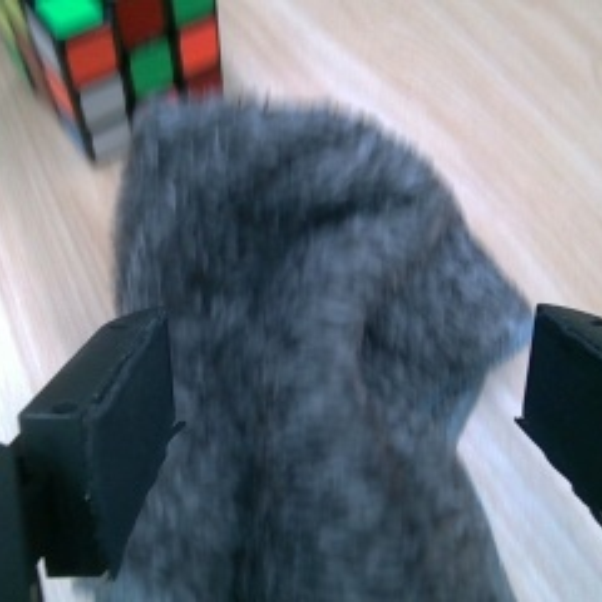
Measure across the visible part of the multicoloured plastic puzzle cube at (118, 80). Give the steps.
Physical span ≈ 6.7 cm
Endpoints: (31, 80), (219, 80)
Span in pixels = 219 − 31 = 188 px
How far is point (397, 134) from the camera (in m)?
0.223
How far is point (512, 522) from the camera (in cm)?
15.9
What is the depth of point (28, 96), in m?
0.208
